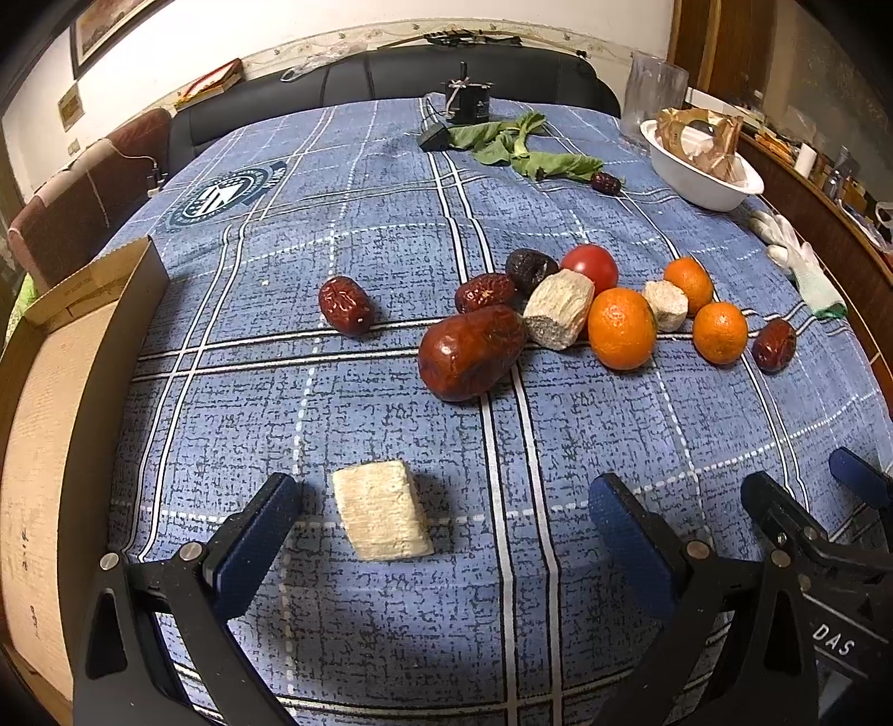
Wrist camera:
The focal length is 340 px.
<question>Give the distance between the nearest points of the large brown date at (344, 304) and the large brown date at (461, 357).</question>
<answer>Approx. 3.3 cm</answer>
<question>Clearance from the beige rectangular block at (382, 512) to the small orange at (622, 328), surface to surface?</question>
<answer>Approx. 8.8 cm</answer>
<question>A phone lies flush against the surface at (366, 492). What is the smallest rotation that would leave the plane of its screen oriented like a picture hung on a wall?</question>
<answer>Approx. 85°</answer>
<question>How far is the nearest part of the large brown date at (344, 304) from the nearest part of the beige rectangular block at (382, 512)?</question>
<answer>Approx. 6.9 cm</answer>
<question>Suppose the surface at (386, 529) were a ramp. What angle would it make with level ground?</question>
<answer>Approx. 21°</answer>
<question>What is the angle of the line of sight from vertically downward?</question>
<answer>Approx. 36°</answer>
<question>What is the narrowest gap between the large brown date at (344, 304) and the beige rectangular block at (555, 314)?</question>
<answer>Approx. 6.4 cm</answer>
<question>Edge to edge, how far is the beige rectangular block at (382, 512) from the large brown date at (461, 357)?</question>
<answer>Approx. 3.3 cm</answer>
